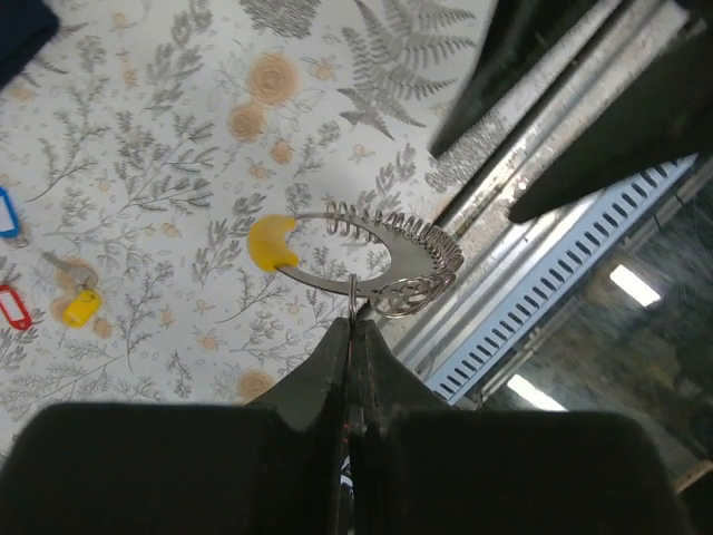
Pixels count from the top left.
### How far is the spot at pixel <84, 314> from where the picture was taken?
about 41.7 cm

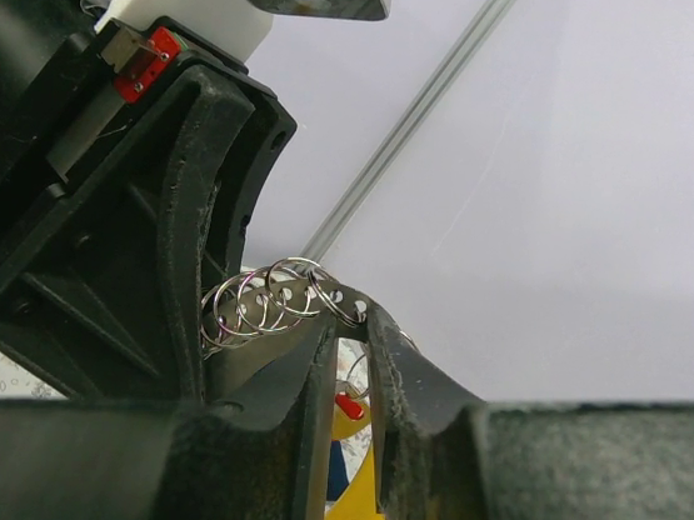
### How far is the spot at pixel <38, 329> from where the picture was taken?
about 14.9 cm

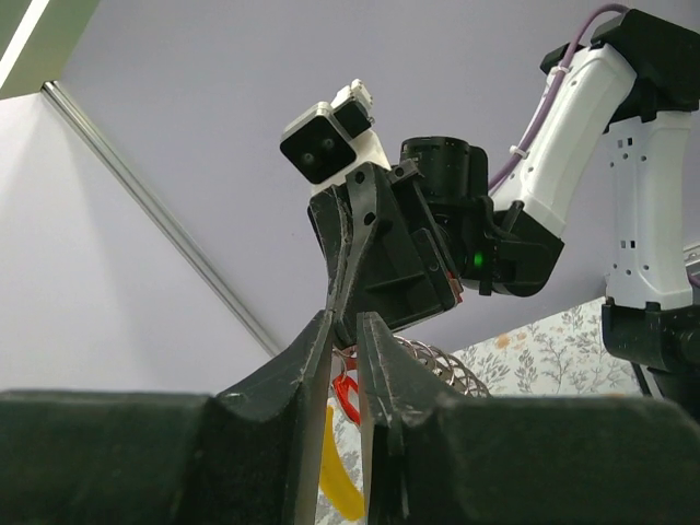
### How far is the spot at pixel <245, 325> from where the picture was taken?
about 104.7 cm

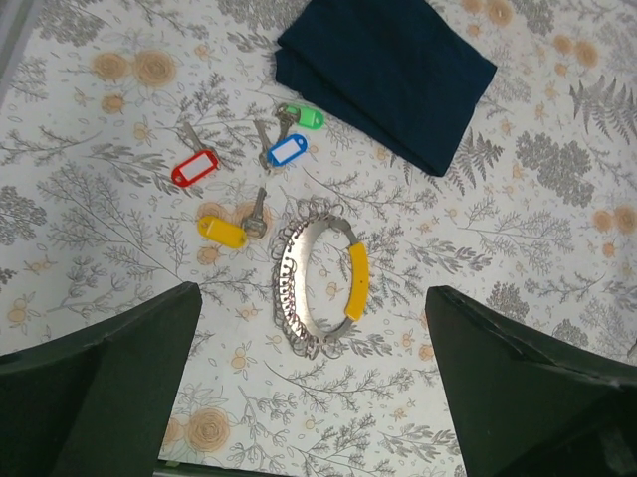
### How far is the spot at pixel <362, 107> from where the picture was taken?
about 41.7 cm

